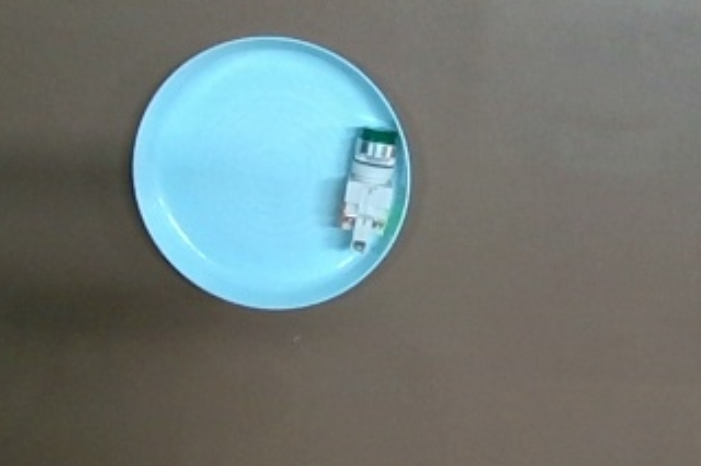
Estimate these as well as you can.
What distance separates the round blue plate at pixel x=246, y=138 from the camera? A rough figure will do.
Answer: ~23 inches
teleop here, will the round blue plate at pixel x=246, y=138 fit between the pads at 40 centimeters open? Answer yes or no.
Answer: yes
